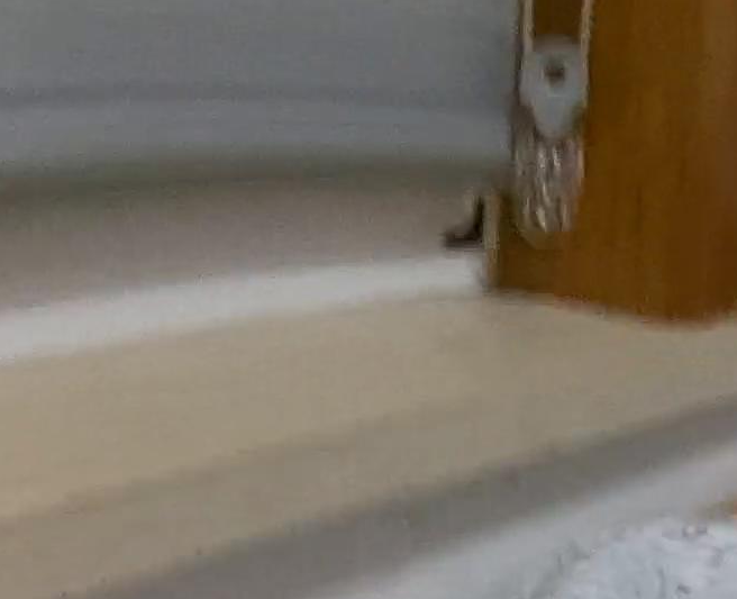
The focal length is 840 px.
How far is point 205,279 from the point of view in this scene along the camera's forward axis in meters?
0.34

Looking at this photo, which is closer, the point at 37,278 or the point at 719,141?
the point at 37,278

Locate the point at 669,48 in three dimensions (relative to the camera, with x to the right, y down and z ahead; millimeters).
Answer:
(123, -113, 336)

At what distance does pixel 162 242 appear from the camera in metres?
0.32

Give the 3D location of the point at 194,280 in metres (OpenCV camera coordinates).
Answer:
(-0.070, -0.009, 0.334)

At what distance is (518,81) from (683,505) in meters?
0.23

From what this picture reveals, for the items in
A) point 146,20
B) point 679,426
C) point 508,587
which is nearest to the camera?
point 146,20

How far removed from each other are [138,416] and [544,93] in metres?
0.23

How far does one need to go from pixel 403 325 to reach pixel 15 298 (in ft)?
0.50

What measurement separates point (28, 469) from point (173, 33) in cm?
16.2

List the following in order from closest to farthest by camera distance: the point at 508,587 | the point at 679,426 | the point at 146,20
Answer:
the point at 146,20
the point at 508,587
the point at 679,426

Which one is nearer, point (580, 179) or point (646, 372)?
point (646, 372)

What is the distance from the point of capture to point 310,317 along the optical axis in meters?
0.35

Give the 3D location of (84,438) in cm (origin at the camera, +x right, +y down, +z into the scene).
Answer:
(-7.5, 3.3, 21.1)

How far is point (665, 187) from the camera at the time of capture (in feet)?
1.14

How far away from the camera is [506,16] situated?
0.37 meters

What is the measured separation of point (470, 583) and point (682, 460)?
0.478 feet

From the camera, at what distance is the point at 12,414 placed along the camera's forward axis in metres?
0.23

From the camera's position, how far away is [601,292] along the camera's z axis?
375 millimetres

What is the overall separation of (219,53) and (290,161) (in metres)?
0.05

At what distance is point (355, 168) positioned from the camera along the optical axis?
1.140 ft

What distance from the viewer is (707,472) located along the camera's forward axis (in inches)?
16.08
